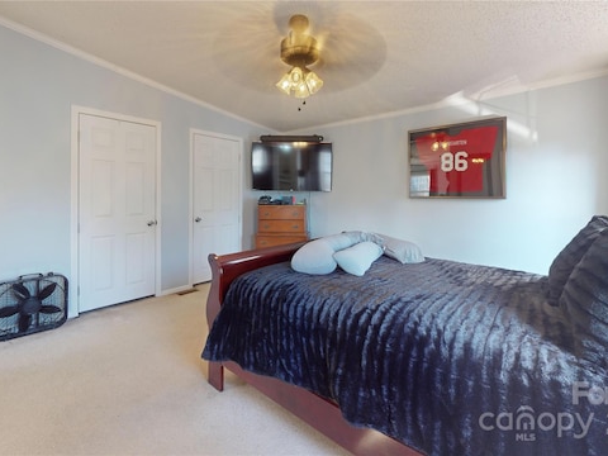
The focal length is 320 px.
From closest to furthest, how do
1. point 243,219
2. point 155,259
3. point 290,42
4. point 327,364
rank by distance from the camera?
point 327,364, point 290,42, point 155,259, point 243,219

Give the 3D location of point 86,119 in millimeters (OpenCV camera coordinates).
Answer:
(-2179, -1083, 3132)

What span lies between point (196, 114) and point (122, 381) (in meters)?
3.20

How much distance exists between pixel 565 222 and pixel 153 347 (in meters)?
3.72

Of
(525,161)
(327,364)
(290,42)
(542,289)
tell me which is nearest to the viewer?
(327,364)

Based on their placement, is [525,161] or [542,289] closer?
[542,289]

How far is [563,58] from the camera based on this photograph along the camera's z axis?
252 centimetres

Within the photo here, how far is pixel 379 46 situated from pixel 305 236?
2.64 metres

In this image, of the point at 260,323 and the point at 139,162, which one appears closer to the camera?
the point at 260,323

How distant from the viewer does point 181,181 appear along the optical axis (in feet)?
13.0

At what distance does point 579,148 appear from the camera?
9.23ft

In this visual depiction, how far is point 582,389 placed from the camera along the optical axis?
890 mm

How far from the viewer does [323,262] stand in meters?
1.87

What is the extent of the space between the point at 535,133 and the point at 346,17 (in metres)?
2.14

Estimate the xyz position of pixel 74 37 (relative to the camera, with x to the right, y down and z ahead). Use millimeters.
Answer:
(-2058, -1702, 2793)

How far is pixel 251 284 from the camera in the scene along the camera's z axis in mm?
1792

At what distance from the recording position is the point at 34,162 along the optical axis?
9.32 ft

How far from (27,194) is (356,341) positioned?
10.5ft

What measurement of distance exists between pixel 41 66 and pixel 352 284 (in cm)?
338

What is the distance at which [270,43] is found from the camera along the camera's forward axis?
2.58 metres

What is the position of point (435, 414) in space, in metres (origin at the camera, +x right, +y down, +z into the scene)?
(0.44, 0.63, 1.08)

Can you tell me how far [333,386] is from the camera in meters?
1.32

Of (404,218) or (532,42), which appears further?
(404,218)
